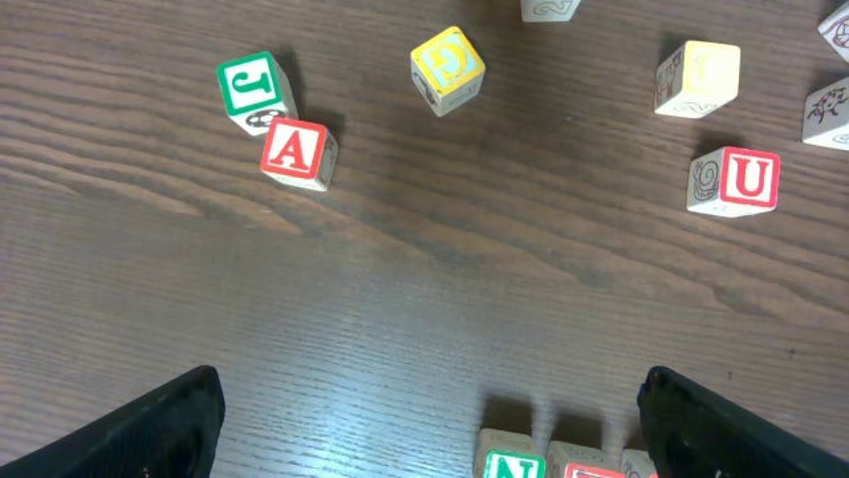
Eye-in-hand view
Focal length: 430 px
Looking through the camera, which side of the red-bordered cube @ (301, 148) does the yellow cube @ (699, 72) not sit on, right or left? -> left
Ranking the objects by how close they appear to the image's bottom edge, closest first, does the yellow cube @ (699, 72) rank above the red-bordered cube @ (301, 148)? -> no
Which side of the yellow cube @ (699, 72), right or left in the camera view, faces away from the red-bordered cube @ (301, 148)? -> right
